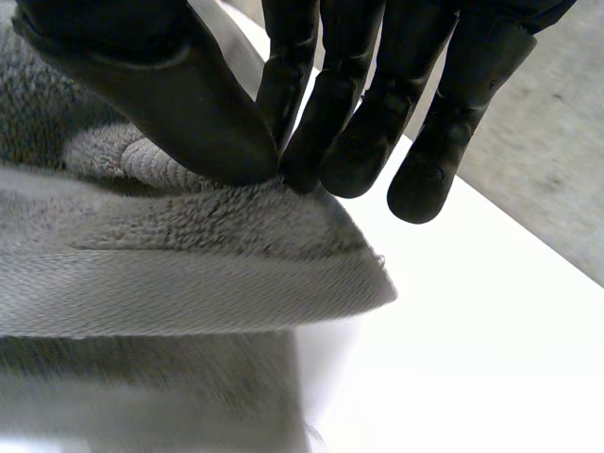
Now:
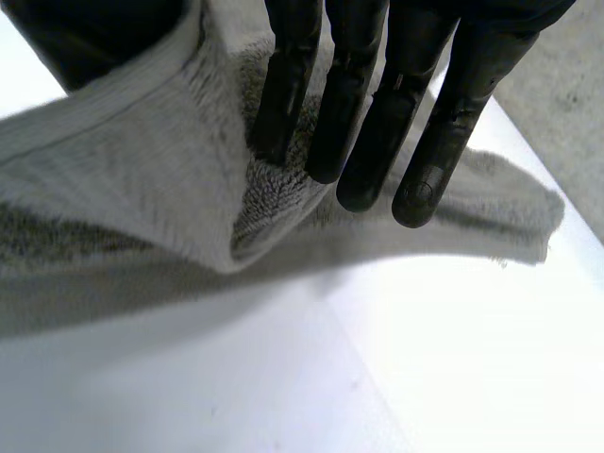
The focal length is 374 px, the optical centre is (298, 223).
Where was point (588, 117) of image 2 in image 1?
[574, 195]
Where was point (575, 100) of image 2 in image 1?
[555, 181]
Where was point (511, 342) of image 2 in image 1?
out of view
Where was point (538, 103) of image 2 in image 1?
[521, 189]
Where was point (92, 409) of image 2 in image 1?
out of view
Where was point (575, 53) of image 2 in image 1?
[539, 141]
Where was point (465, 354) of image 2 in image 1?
out of view
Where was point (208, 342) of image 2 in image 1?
out of view
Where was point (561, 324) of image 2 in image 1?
out of view
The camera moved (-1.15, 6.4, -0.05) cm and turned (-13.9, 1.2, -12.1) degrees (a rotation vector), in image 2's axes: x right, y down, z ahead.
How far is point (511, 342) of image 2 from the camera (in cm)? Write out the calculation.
In image 1: out of view, so can't triangulate
Depth by eye: about 24.8 cm
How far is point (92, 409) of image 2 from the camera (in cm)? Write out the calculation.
In image 1: out of view, so can't triangulate
Depth by eye: about 10.0 cm
